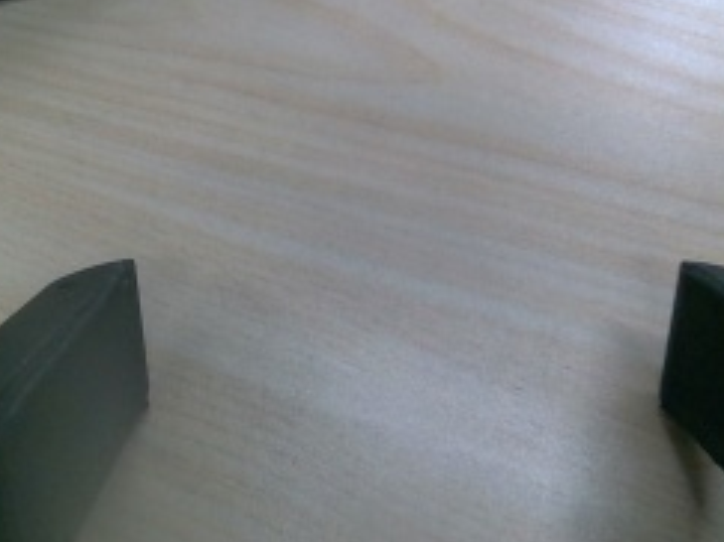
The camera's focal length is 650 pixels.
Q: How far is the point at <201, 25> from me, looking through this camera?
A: It's 17.6 centimeters away.
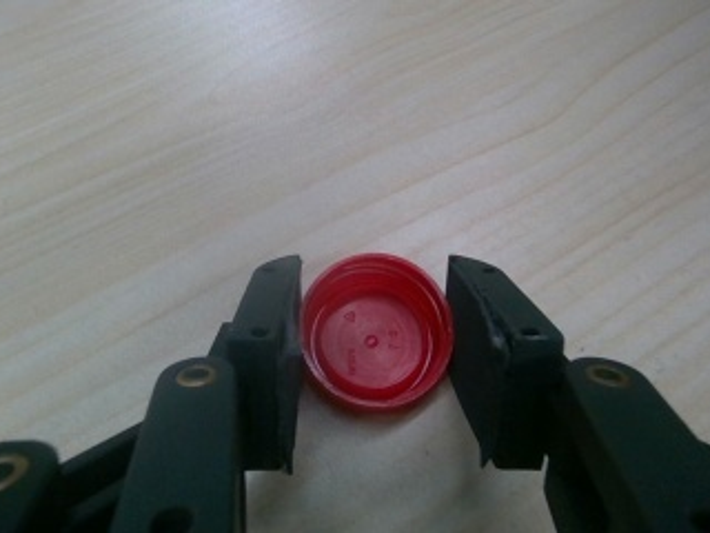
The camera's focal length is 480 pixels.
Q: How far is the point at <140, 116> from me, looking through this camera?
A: It's 13.7 centimeters away.
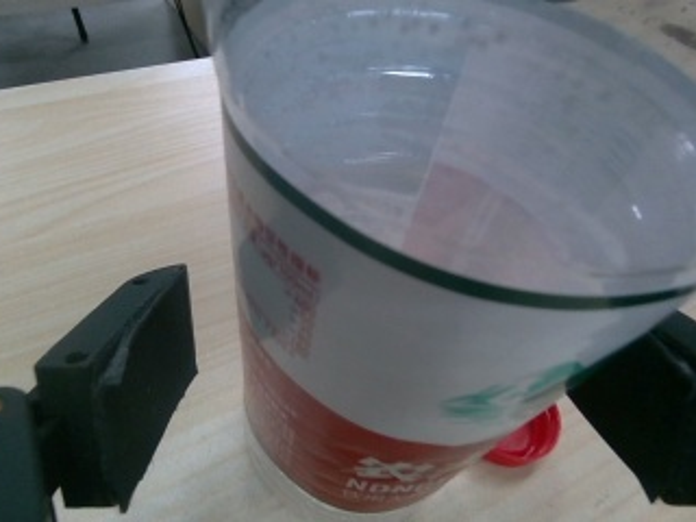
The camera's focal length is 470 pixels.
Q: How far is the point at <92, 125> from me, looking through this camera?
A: It's 23.7 centimeters away.
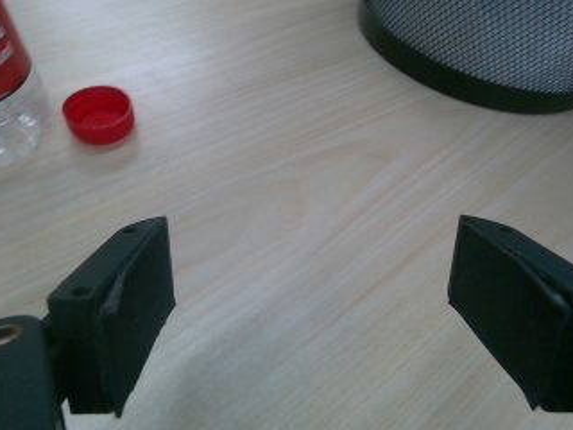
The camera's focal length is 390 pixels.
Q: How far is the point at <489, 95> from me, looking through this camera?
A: It's 23.9 centimeters away.
